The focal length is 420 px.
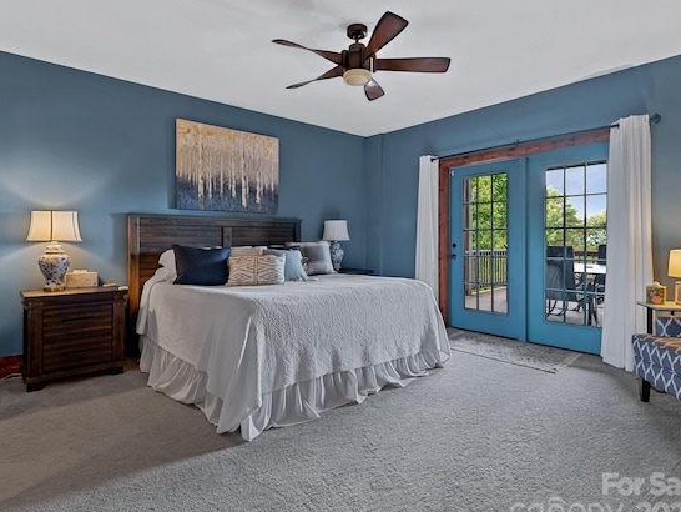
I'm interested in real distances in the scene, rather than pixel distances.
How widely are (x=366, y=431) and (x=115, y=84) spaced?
3.72 metres

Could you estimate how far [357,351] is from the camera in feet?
9.86

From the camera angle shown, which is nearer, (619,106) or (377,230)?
(619,106)

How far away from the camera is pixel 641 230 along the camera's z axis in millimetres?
3592

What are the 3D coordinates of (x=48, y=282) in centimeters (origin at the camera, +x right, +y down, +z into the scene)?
(-233, 21, 329)

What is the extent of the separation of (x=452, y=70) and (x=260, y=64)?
1696 mm

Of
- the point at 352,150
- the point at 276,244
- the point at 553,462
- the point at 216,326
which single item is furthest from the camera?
the point at 352,150

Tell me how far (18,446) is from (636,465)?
10.4 feet

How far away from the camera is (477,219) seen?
510 cm

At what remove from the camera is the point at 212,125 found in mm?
4469

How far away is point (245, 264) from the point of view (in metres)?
3.59

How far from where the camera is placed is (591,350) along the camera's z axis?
4.17 metres

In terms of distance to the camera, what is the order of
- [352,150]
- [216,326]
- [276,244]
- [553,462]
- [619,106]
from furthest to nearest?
[352,150] → [276,244] → [619,106] → [216,326] → [553,462]

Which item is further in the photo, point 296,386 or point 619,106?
point 619,106

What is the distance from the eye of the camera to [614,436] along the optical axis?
7.96ft

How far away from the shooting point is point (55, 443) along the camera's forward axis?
7.42 ft

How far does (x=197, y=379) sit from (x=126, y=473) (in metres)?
0.89

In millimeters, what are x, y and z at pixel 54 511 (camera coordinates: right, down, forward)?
(-1167, 1038, 1711)

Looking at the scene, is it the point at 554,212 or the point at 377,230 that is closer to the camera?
the point at 554,212

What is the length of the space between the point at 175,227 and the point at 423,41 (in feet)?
9.31

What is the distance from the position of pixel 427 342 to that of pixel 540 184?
88.5 inches

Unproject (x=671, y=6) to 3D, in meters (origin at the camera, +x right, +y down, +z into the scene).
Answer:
(2.14, -1.62, 2.73)

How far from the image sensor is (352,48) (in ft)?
9.18
